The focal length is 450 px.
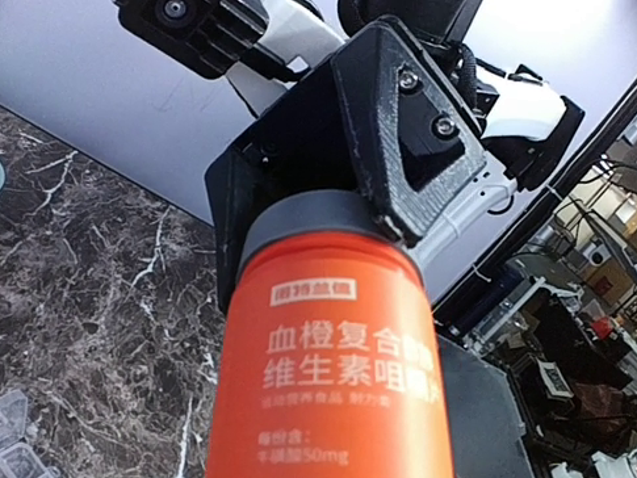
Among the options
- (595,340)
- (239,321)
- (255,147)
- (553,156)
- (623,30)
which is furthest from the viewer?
(595,340)

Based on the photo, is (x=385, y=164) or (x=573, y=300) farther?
(x=573, y=300)

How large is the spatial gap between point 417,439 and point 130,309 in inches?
17.72

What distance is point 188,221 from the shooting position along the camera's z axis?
659mm

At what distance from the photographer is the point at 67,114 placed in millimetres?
654

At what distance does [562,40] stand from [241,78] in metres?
0.641

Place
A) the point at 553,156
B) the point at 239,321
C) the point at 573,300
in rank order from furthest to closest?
the point at 573,300
the point at 553,156
the point at 239,321

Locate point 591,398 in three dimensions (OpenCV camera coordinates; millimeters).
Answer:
(2150, 1217, 2931)

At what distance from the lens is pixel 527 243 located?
30.04 inches

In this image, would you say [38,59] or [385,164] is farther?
[38,59]

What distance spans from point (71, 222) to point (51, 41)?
0.342 metres

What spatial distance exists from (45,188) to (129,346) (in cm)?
25.6

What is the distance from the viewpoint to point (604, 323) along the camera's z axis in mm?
3335

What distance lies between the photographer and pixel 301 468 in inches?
2.59

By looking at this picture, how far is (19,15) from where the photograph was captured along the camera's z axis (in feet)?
1.872

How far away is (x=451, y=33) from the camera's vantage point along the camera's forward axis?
23.2 centimetres

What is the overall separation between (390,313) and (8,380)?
1.207 feet

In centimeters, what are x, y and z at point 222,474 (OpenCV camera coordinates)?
(-1.7, 4.2, 7.1)

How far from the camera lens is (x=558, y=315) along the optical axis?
3.271 meters

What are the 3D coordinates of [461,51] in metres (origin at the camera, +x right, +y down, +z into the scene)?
(0.085, -0.112, 0.244)

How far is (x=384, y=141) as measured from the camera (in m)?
0.116

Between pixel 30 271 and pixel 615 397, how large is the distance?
4.118 m

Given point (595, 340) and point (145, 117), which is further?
point (595, 340)
